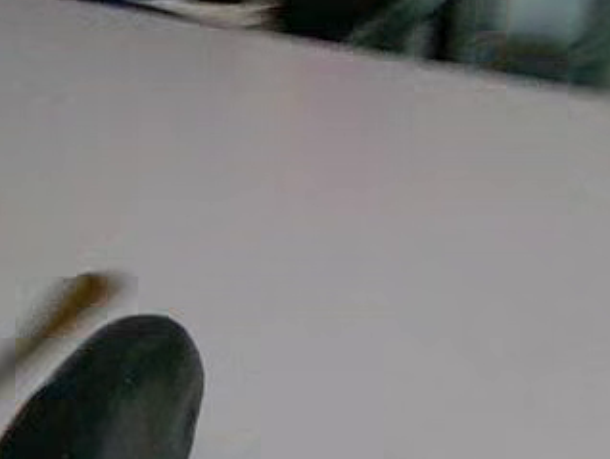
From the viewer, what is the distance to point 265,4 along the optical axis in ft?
2.589

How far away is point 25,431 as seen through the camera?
0.239ft

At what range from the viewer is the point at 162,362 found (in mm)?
91

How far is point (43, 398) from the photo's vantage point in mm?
78

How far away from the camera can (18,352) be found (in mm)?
241

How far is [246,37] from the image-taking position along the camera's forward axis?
71.8 cm
